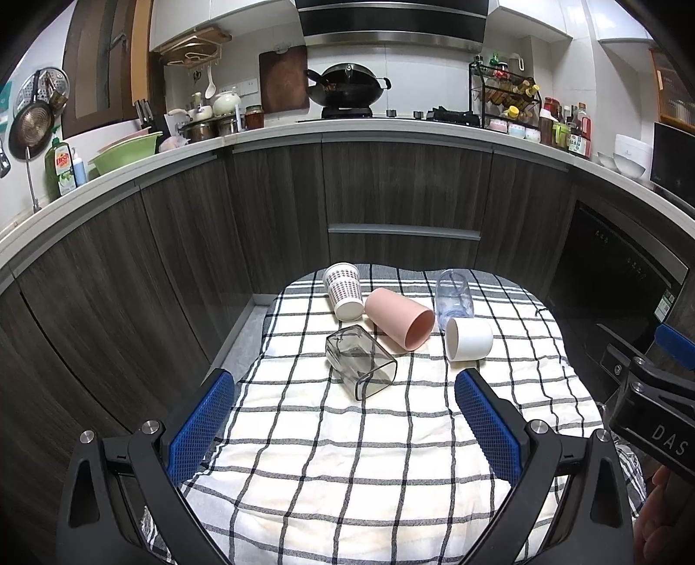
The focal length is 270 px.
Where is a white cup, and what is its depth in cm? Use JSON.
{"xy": [467, 336], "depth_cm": 36.2}
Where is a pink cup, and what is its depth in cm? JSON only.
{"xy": [404, 320], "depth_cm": 39.6}
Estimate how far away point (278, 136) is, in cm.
78.9
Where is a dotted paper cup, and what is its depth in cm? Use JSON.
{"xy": [341, 277], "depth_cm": 49.5}
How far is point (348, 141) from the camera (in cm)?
79.6
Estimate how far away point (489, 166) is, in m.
0.766
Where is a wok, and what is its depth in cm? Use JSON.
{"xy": [348, 85], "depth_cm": 79.6}
